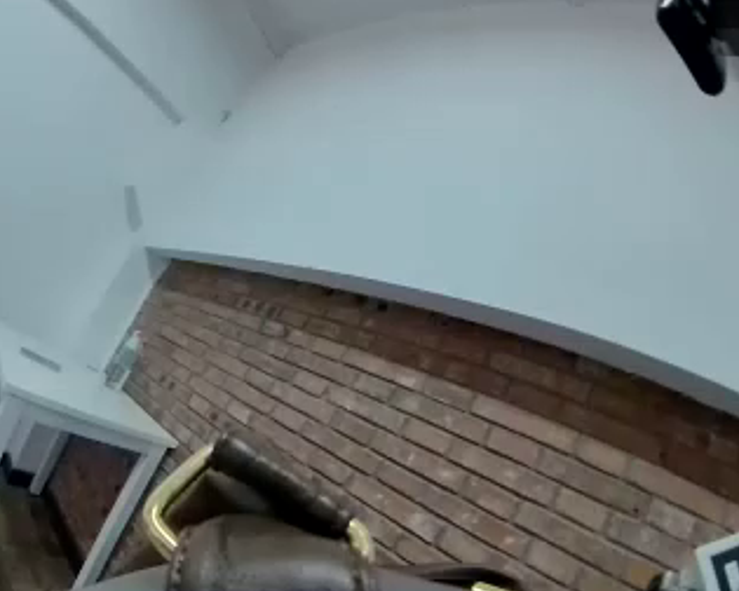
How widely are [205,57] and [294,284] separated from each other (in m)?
1.586

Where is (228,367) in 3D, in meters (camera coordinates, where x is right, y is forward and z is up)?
(-0.464, 1.095, -0.233)

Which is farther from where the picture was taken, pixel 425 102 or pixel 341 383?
pixel 425 102

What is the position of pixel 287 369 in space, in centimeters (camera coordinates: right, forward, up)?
(-23.8, 101.3, -21.7)

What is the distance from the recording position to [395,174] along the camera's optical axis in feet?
3.634

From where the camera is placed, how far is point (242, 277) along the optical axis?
52.17 inches

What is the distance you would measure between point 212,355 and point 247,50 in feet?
6.424

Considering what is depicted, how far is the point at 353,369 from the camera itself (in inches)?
37.22

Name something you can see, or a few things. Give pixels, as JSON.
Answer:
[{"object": "gold ring", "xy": [174, 491]}]

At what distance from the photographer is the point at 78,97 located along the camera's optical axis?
3.985 ft

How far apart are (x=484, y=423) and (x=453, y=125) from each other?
0.896 m

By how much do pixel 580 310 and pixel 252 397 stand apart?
87.0 centimetres

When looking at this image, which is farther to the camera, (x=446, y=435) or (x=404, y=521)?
(x=446, y=435)

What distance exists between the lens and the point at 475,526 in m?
0.645

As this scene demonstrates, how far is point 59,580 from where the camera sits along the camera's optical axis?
2.194 feet

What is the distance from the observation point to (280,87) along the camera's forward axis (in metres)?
1.871

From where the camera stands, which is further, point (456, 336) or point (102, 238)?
point (102, 238)

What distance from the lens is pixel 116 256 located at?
1451mm
